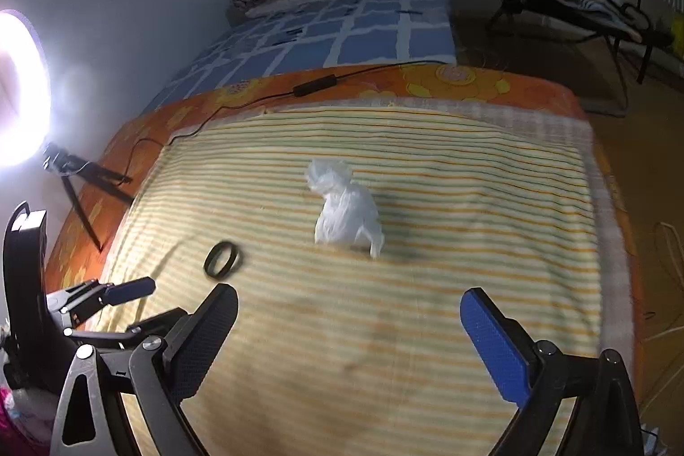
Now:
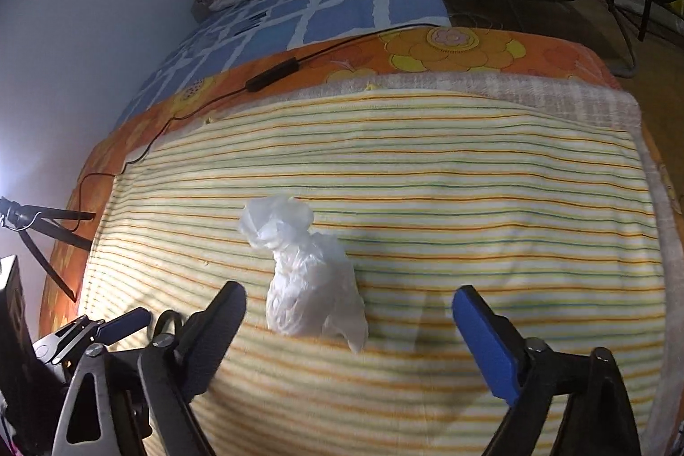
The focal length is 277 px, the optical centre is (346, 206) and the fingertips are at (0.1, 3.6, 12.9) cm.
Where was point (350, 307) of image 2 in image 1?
[374, 225]
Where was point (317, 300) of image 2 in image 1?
[355, 218]
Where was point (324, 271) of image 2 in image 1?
[361, 202]
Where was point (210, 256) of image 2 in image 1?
[266, 203]
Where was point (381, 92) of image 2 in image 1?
[399, 108]
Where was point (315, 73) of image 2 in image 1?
[350, 89]
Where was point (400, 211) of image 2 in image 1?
[405, 180]
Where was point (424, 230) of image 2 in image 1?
[420, 193]
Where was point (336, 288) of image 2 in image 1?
[367, 213]
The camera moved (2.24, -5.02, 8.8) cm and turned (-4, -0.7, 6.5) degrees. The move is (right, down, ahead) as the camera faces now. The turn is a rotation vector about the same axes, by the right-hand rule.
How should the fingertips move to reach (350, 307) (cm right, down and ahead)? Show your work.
In image 1: (374, 225)
Lens distortion: small
Corrected for the turn = (374, 225) rotated by (4, 0.7, -6.5) degrees = (378, 202)
Parallax in y = 202 - 307 = -105 px
Pixels from centre = 202 - 206 = -4 px
Depth = (focal length × move down - pixels from centre × move ahead) / parallax = (277 × (-5.02) - (-4) × 8.8) / (-105) = (-1390.54 - (-35.2)) / (-105) = -1355.34 / (-105) = 12.9 cm
Right of the camera ≈ 0.2 cm
Down from the camera ≈ 4.9 cm
Offset = (right, down, depth) - fingertips = (0.2, 4.9, 12.9) - (0.1, 3.6, 12.9) = (0.1, 1.3, 0.0) cm
Between the fingers? maybe
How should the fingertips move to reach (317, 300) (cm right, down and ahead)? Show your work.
In image 1: (355, 218)
Lens distortion: small
Corrected for the turn = (355, 218) rotated by (4, 0.7, -6.5) degrees = (359, 197)
Parallax in y = 197 - 300 = -103 px
Pixels from centre = 197 - 206 = -9 px
Depth = (focal length × move down - pixels from centre × move ahead) / parallax = (277 × (-5.02) - (-9) × 8.8) / (-103) = (-1390.54 - (-79.2)) / (-103) = -1311.34 / (-103) = 12.7 cm
Right of the camera ≈ -1.4 cm
Down from the camera ≈ 4.5 cm
Offset = (right, down, depth) - fingertips = (-1.4, 4.5, 12.7) - (0.1, 3.6, 12.9) = (-1.5, 0.9, -0.2) cm
Between the fingers? yes
